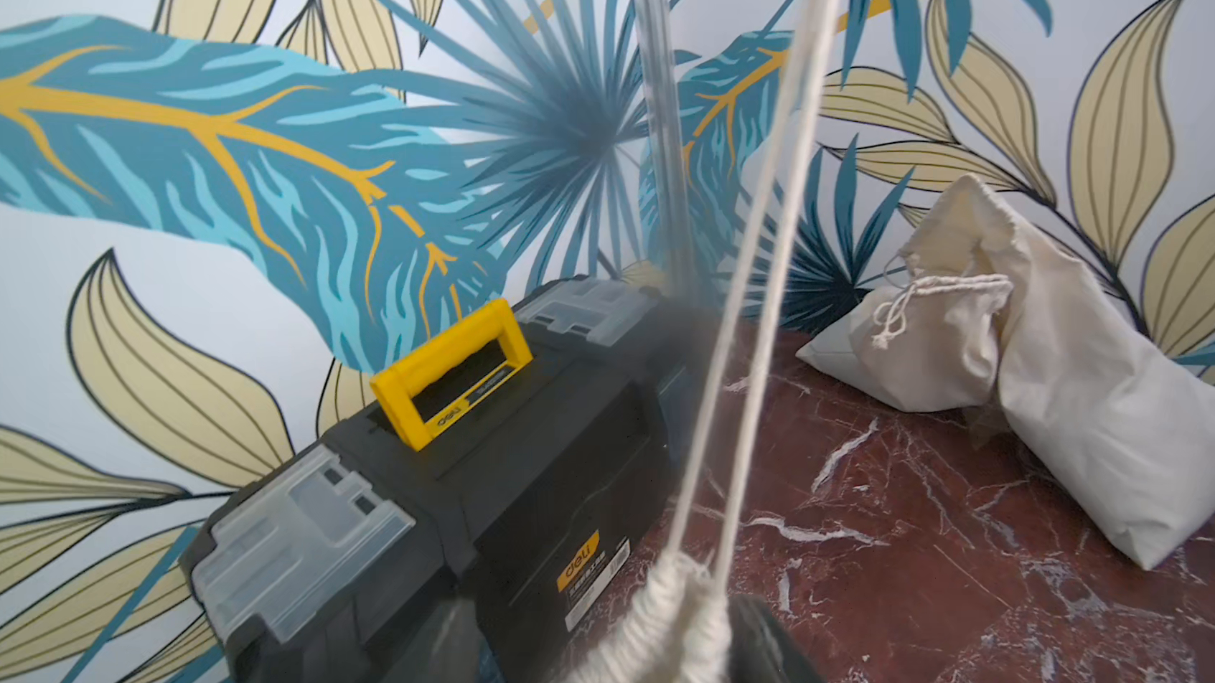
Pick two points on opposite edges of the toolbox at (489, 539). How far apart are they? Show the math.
True size ≈ 23.3 cm
Edges: (375, 403), (569, 635)
Size in the image = √((569 - 375)² + (635 - 403)²) = 302 px
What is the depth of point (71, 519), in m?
0.329
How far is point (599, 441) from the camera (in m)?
0.369
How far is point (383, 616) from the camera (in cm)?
25.6
